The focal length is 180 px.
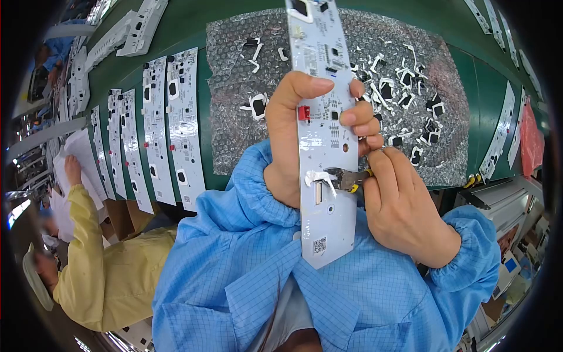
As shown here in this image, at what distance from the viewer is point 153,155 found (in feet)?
1.09

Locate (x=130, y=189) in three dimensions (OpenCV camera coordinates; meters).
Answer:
(-0.434, 0.039, 0.383)

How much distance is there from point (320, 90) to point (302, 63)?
41 millimetres

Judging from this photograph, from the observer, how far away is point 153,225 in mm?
792

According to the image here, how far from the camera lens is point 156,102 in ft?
0.92

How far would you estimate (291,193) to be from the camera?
157 mm

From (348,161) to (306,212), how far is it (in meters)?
0.06

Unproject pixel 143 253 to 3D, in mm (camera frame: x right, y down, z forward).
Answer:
(-534, 302, 493)

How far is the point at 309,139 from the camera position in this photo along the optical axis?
0.459 ft

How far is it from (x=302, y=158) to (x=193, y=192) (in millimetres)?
292

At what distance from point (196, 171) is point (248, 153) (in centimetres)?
20.0

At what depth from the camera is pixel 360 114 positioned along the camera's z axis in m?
0.14

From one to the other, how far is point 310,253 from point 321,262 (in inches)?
0.91

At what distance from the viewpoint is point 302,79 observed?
0.11 metres

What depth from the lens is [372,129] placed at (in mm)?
154

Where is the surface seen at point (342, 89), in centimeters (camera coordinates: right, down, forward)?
(5.9, -8.3, 15.2)

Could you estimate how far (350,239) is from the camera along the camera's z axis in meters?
0.18

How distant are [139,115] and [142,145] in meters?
0.07
